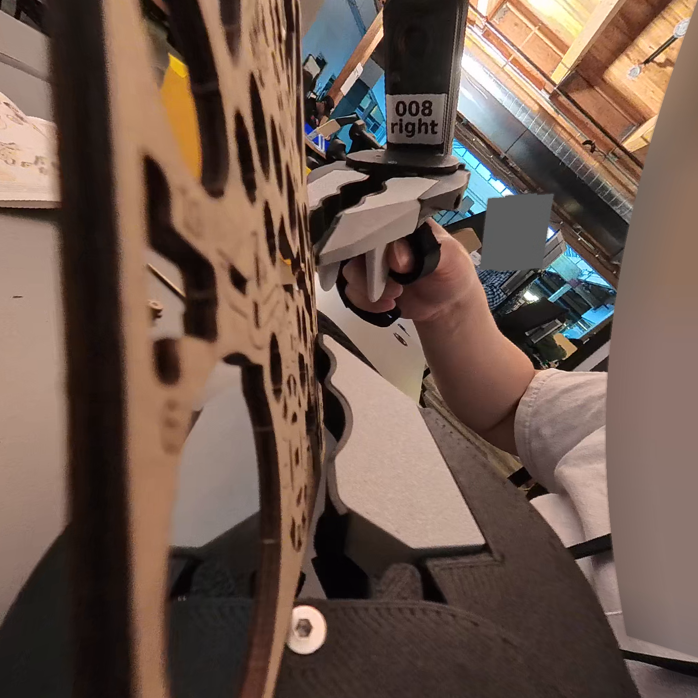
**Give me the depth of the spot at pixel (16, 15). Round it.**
The camera is separated from the spot at pixel (16, 15) by 177 cm.

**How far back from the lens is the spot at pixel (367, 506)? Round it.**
Seen from the camera, the spot at pixel (367, 506) lies at a depth of 7 cm.

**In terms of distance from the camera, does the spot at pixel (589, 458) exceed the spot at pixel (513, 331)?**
no

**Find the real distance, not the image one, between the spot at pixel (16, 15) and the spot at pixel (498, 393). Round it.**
The vector from the spot at pixel (16, 15) to the spot at pixel (498, 393) has a length of 280 cm.

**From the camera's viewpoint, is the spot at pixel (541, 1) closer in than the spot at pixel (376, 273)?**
no

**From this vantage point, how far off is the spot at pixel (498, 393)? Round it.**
In camera coordinates, the spot at pixel (498, 393) has a depth of 37 cm.

